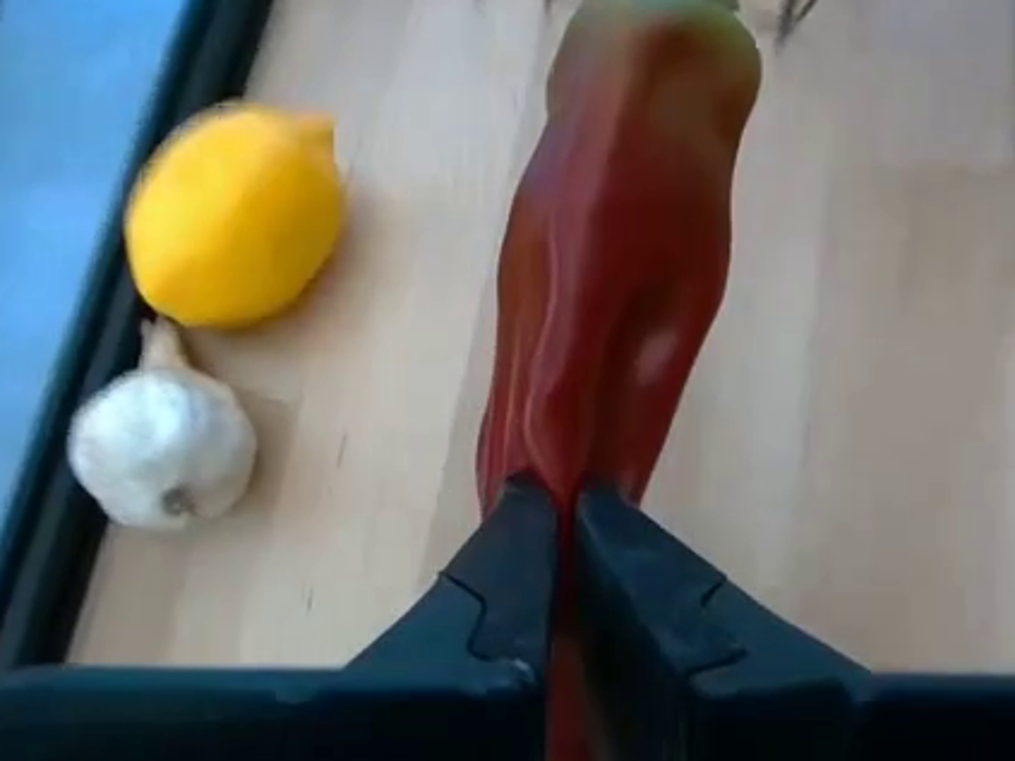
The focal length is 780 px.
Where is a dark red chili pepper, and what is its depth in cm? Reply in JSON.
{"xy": [617, 241], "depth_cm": 10.3}
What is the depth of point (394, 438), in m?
0.22
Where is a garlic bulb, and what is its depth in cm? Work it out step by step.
Location: (164, 440)
Edges: (97, 499), (222, 383)
Apparent size = √((222 − 97)² + (499 − 383)²) = 171 px
Physical size ≈ 4.1 cm
Depth = focal length × physical size / apparent size = 780 × 4.1 / 171 = 18.7 cm
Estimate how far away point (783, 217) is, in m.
0.22
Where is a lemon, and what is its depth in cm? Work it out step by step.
Location: (233, 217)
Edges: (233, 106), (233, 327)
Apparent size = 327 − 106 = 221 px
Physical size ≈ 6.1 cm
Depth = focal length × physical size / apparent size = 780 × 6.1 / 221 = 21.5 cm
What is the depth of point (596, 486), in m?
0.10
